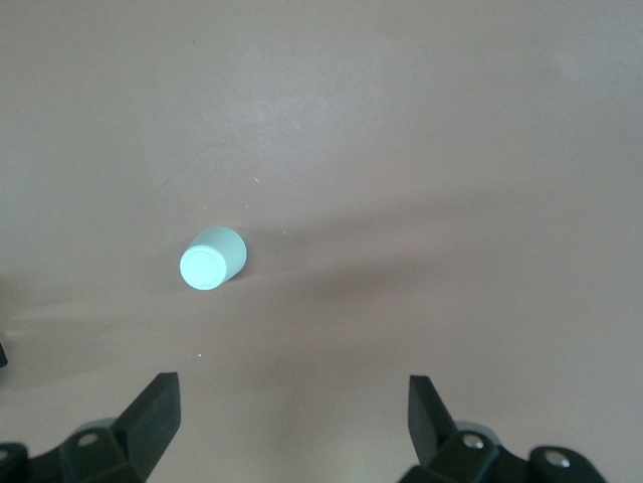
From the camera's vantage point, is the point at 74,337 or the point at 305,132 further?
the point at 74,337

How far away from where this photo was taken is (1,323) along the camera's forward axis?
22.18 inches

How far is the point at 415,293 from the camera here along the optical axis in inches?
22.04

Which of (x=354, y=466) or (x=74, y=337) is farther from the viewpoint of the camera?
(x=354, y=466)

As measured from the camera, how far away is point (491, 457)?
100 mm

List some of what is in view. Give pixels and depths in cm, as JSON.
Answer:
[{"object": "mint cup", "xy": [212, 260], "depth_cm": 45.8}]

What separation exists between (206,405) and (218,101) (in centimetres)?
44.4

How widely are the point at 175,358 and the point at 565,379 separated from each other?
1.946 ft

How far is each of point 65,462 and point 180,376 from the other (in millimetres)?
530

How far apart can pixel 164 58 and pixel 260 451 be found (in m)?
0.586

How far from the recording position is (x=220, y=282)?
0.468 meters

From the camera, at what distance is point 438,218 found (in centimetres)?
53.7

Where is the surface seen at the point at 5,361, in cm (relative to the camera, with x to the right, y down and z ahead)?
(-47.4, 17.7, 57.4)

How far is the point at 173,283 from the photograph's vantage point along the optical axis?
1.814ft

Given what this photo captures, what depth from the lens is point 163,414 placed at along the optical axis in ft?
0.447

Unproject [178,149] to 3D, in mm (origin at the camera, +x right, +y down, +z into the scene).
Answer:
(-193, -124, 514)

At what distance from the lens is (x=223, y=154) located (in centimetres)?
51.6
